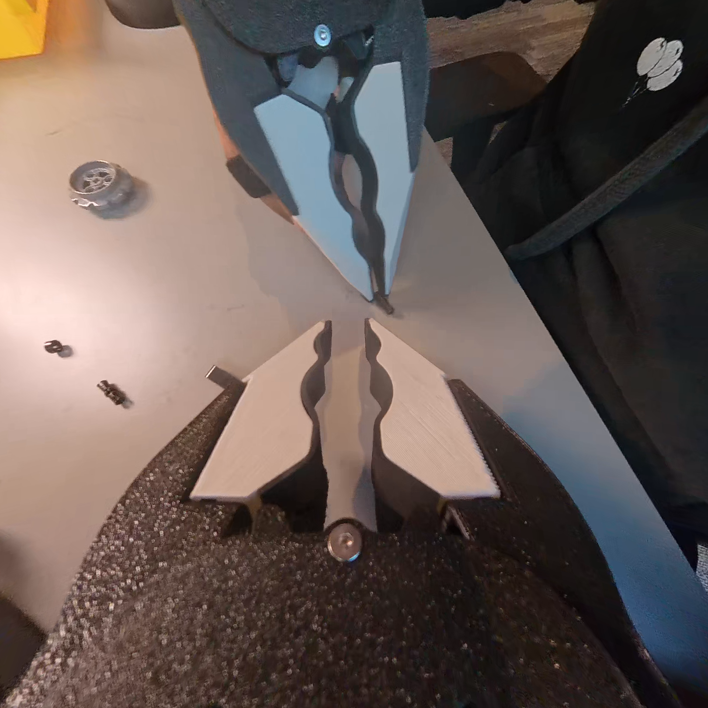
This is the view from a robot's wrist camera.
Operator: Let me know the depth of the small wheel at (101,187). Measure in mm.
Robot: around 201 mm
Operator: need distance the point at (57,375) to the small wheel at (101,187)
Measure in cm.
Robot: around 12.9 cm
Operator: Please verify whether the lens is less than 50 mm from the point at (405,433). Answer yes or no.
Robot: no
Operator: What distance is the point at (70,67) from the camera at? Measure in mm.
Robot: around 259 mm
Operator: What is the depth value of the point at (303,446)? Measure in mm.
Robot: around 74 mm
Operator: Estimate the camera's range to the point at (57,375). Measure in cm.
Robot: around 16.7 cm
